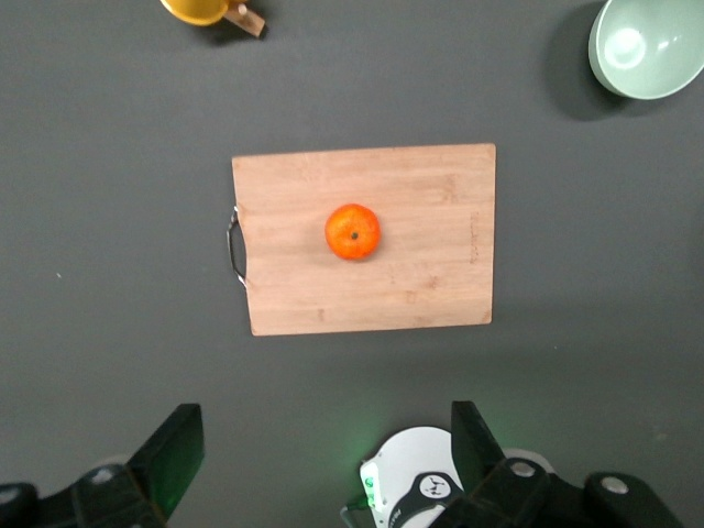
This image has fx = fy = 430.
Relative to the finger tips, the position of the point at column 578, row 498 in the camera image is lower.
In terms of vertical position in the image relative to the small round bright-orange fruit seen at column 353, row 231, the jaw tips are further down.
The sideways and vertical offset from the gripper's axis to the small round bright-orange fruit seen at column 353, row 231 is 0.3 inches to the right and 3.0 inches up.
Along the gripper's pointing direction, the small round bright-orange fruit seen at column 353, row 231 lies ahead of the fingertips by 13.4 inches.
